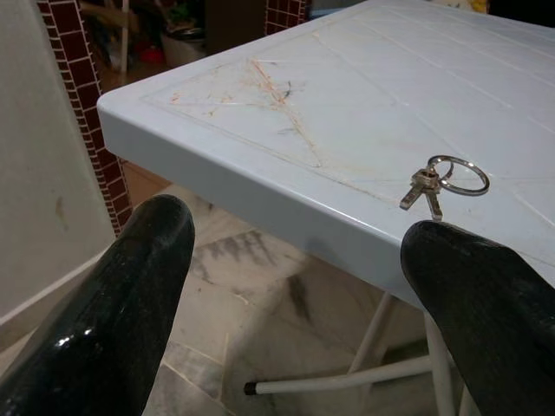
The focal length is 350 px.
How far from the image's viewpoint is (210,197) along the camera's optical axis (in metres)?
0.263

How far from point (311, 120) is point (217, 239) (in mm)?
906

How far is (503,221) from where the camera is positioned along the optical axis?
215mm

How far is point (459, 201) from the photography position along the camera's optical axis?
0.740ft

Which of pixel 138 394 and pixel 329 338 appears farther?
pixel 329 338

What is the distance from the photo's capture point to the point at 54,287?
890 mm

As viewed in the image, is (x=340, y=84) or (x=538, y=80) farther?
(x=538, y=80)

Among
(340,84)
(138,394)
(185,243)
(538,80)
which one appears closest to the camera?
(138,394)

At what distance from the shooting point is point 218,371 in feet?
2.774

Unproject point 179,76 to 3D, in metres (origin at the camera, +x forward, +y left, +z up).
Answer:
(0.343, 0.100, 0.126)

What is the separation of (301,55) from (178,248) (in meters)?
0.394

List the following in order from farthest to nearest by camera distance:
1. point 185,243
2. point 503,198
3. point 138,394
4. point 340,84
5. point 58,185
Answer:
point 58,185, point 340,84, point 503,198, point 185,243, point 138,394

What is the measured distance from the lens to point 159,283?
0.073 m

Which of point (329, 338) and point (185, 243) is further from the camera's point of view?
point (329, 338)

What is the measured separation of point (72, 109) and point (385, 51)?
647mm

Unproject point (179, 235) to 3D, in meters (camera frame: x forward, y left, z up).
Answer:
(0.088, 0.025, -0.007)

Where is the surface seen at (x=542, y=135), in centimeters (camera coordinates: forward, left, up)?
(31.6, -23.4, 6.3)

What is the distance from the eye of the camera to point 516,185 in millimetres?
247

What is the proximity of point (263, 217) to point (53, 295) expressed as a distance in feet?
2.921

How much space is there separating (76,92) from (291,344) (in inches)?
29.93

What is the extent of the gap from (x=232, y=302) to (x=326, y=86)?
0.754m

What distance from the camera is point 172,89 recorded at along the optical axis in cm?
31.9

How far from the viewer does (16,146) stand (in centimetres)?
70.4
